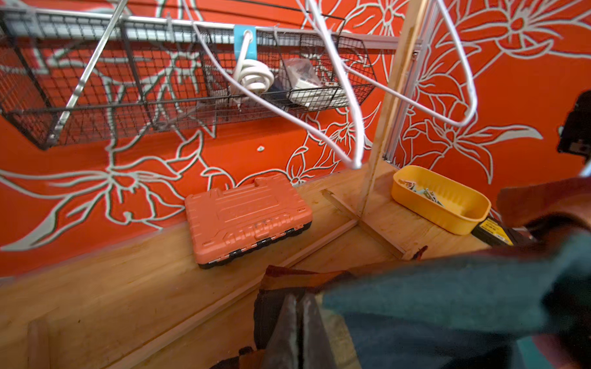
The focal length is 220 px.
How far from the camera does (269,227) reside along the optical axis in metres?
0.48

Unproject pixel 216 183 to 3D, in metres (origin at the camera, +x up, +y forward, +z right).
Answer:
(0.004, 0.586, -0.208)

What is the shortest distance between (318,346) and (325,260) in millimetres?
447

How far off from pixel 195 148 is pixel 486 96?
0.82 m

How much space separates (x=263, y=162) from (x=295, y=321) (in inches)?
22.74

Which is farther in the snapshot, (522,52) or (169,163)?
(522,52)

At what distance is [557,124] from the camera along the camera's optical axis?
0.52 m

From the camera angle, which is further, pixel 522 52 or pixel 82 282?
pixel 522 52

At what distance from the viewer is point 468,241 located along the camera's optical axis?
0.56 meters

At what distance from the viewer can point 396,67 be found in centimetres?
37.8

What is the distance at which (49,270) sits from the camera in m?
0.45

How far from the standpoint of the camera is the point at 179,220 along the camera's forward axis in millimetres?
575

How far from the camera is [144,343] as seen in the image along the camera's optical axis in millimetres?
353

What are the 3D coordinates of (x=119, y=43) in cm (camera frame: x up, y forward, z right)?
(21.2, 35.8, -28.1)

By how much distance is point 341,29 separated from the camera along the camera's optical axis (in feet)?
1.74

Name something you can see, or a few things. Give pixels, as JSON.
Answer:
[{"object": "yellow tub", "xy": [460, 212]}]

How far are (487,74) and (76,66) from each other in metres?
0.95

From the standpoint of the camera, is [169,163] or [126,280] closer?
[126,280]
